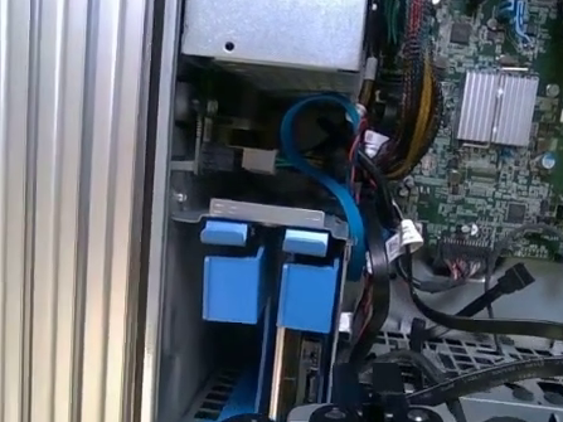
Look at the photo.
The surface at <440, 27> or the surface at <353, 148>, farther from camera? The surface at <440, 27>
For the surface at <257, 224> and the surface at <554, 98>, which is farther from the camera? The surface at <554, 98>
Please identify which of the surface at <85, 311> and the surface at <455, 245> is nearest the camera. The surface at <455, 245>
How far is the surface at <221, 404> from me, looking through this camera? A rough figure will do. 0.26 metres
